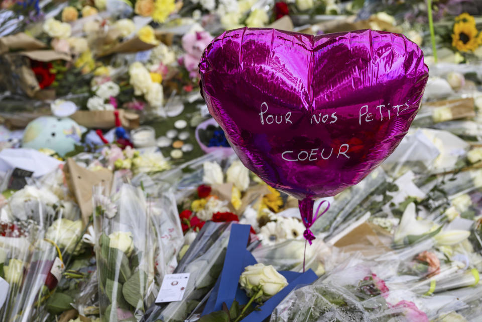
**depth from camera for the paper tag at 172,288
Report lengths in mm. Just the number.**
1108

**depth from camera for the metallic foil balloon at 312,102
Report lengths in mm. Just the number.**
955

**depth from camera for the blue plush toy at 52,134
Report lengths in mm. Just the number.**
1815

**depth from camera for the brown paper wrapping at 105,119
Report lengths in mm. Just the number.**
1956

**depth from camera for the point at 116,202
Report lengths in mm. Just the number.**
1280

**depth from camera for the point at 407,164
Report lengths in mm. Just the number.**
1626

